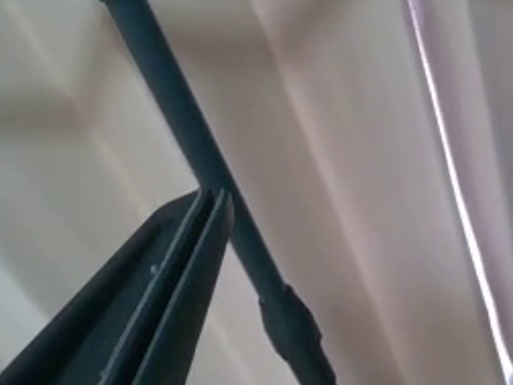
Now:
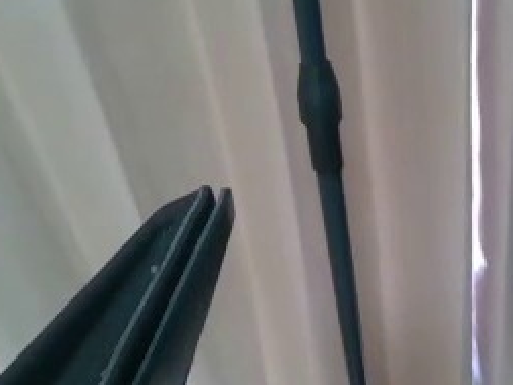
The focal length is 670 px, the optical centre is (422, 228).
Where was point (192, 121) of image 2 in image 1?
hidden
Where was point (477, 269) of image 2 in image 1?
[509, 376]
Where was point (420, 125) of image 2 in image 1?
[413, 255]
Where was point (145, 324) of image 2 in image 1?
on the gripper
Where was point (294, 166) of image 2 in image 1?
hidden
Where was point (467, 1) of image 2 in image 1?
[433, 134]
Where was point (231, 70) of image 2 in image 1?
hidden
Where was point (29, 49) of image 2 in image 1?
out of view
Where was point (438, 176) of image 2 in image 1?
[445, 299]
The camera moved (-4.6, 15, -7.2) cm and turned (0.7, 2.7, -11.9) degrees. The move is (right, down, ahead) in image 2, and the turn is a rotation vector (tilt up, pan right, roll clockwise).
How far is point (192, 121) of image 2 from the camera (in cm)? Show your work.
Same point in image 1: hidden, so can't triangulate
Depth by eye ≈ 73.1 cm
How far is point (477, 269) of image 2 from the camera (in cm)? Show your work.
Same point in image 1: (509, 376)
Lens distortion: small
With the camera's turn undone = (509, 376) rotated by (-0.7, -2.7, 11.9) degrees = (444, 395)
Shift in y = 395 − 269 = 126 px
Pixels from centre = 395 − 228 = 167 px
Depth = (focal length × move down − pixels from centre × move ahead) ÷ shift = (670 × 15 − 167 × (-7.2)) ÷ 126 = (10050 − (-1202.4)) ÷ 126 = 11252.4 ÷ 126 = 89.3 cm
